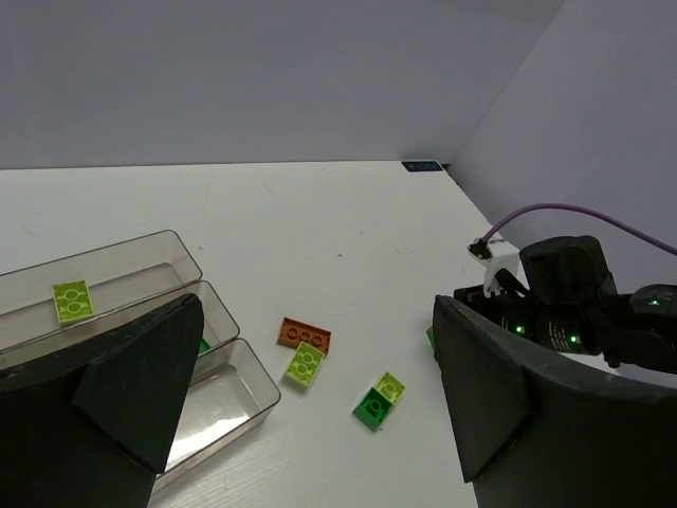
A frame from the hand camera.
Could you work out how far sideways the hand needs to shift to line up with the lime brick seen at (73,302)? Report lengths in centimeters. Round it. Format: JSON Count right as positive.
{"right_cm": -26}
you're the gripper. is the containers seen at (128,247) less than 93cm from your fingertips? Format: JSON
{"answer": true}
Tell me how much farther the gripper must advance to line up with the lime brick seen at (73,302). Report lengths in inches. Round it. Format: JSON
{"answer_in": 6}
